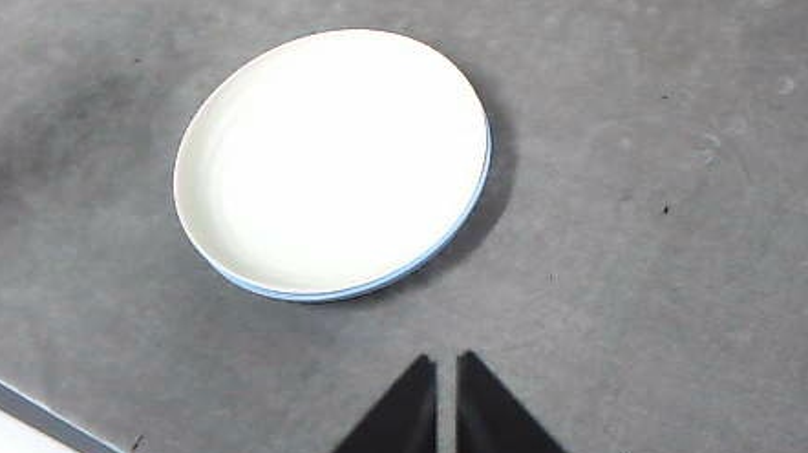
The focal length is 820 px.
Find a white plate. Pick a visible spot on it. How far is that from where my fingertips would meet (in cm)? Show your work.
Where the fingertips would meet: pixel (449, 381), depth ≈ 12.3 cm
White plate: pixel (331, 163), depth ≈ 54.3 cm
Ahead = object depth - fingertip depth = 54.3 - 12.3 = 42.0 cm
Right of the fingertips ≈ -7.4 cm
Down from the fingertips ≈ -4.3 cm
Distance = √(ahead² + right² + down²) = √(42.0² + (-7.4)² + (-4.3)²) = 42.9 cm
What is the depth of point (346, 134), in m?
0.55
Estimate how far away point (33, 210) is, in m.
0.59
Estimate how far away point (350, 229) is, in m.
0.51
